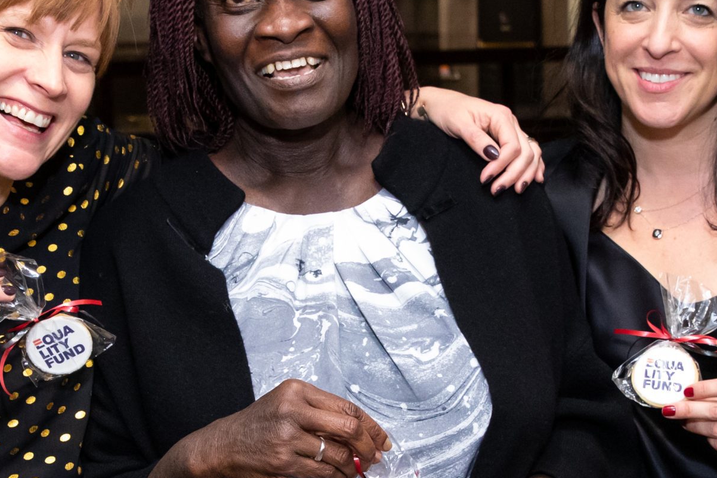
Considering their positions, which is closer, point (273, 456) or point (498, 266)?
point (273, 456)

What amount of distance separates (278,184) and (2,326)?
18.8 inches

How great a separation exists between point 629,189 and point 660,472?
497 mm

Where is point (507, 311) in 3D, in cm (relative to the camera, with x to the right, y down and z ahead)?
(23, 11, 191)

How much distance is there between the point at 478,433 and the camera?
6.19ft

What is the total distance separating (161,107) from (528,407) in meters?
0.74

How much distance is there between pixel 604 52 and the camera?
7.51ft

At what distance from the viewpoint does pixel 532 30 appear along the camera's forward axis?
25.7 feet

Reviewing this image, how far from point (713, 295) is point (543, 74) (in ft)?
19.2

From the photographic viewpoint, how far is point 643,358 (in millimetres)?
1915

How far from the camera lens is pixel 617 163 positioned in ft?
7.36

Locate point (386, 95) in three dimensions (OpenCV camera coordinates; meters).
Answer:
(0.04, -0.23, 2.02)

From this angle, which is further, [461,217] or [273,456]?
[461,217]

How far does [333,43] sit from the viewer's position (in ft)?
6.11

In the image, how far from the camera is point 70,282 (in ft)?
6.33

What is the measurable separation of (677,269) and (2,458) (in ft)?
3.77

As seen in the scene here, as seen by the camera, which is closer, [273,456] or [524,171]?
[273,456]

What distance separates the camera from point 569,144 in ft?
7.61

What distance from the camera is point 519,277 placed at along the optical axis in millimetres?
1944

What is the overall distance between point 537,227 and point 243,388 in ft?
1.83

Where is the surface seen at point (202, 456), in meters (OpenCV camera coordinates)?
(-0.21, 0.30, 1.68)
